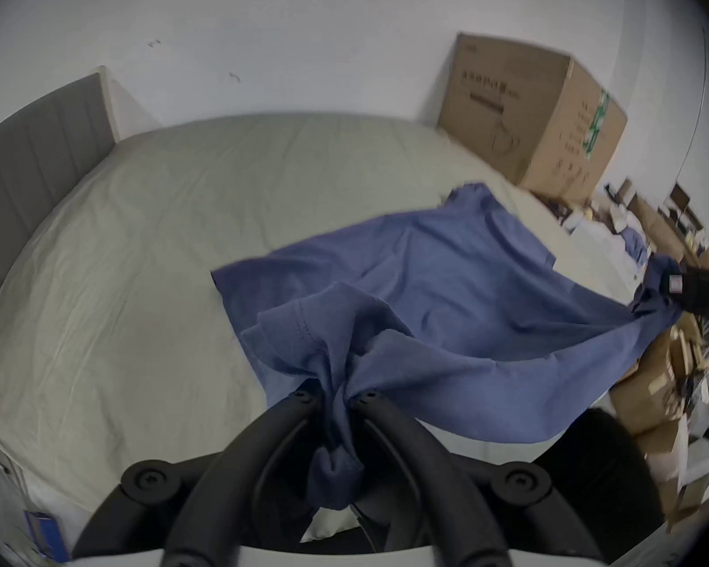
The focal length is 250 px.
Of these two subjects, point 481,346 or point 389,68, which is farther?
point 389,68

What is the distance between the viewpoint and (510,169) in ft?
2.252

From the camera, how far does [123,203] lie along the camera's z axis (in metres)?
0.368

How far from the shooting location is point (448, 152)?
0.740 meters

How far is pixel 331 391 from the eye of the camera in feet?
0.326

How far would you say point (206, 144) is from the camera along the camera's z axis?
57.3 centimetres

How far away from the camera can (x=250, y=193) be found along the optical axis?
42.3 centimetres

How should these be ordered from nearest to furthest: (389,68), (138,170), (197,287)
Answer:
(197,287)
(138,170)
(389,68)

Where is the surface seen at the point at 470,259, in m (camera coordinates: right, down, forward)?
(0.189, -0.037, 0.380)

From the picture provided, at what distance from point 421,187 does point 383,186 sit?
0.306 ft

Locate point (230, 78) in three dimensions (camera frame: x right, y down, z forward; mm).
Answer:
(-477, -808, 683)

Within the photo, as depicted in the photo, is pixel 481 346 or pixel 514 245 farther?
pixel 514 245

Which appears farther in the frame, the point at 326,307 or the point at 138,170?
the point at 138,170

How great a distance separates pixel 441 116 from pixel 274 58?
2.627 feet

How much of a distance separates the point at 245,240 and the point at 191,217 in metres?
0.132

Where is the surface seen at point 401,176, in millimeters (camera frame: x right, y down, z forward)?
(112, -248, 543)

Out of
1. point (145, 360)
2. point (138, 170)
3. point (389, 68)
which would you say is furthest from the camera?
point (389, 68)

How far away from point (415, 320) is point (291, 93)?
1.022 m

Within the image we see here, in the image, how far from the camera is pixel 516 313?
317mm

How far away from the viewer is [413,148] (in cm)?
69.6

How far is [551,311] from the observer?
314 millimetres

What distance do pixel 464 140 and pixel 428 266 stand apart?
0.855m

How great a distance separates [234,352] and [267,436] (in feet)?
0.672
